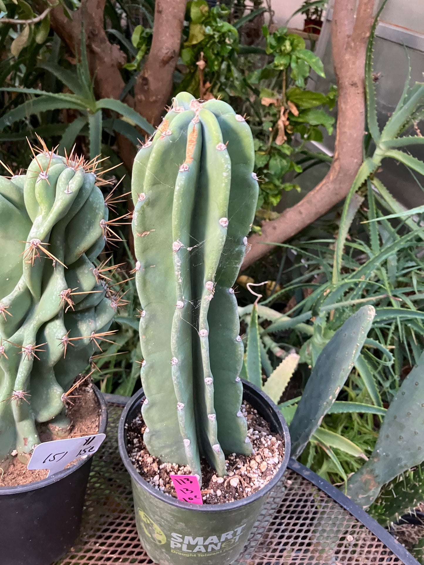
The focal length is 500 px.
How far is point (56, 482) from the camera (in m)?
0.489
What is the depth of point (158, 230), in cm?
43.2
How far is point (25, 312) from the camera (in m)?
0.477
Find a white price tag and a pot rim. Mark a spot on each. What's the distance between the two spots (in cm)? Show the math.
White price tag: pixel (64, 452), depth ≈ 48.2 cm
Pot rim: pixel (202, 506), depth ≈ 45.9 cm
Offset across the image ≈ 14.1 cm
Depth offset = 48.2 - 45.9 = 2.3 cm
Distance = sqrt(offset across the image^2 + depth offset^2) = sqrt(14.1^2 + 2.3^2) = 14.3 cm
